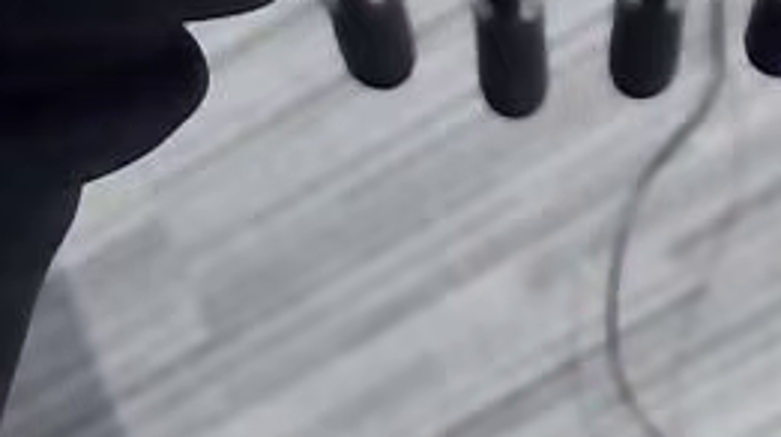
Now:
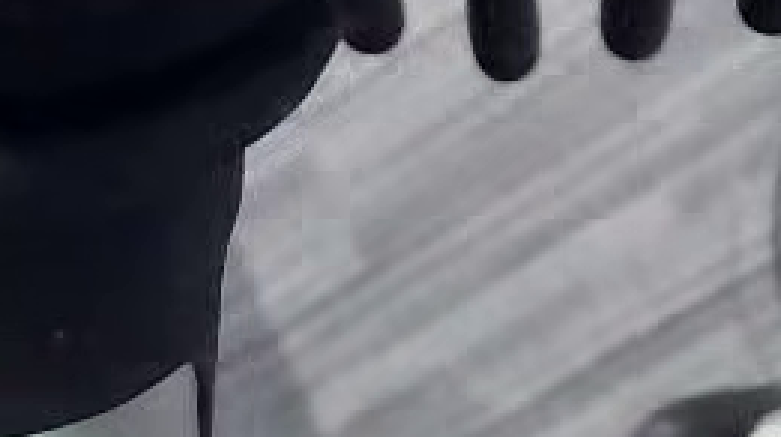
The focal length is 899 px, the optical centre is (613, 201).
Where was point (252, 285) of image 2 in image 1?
[92, 353]
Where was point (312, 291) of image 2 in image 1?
[153, 360]
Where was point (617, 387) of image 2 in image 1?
out of view
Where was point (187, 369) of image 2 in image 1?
on the gripper
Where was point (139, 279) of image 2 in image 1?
on the gripper
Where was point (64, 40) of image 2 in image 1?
on the gripper
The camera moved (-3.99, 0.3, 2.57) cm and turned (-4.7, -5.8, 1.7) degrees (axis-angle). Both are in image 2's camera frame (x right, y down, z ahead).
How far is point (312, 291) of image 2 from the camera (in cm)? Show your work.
In image 1: (153, 360)
Lens distortion: small
With the camera's turn undone = (153, 360) rotated by (4.7, 5.8, -1.7) degrees = (270, 291)
Shift in x = 270 − 312 = -42 px
Pixels from centre = 270 − 613 = -343 px
Depth = (focal length × move right − pixels from centre × move ahead) / shift = (899 × (-3.99) − (-343) × 2.57) / (-42) = (-3587.01 − (-881.51)) / (-42) = -2705.5 / (-42) = 64.4 cm
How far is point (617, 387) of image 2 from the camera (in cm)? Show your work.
In image 1: out of view, so can't triangulate
Depth by eye ≈ 58.1 cm
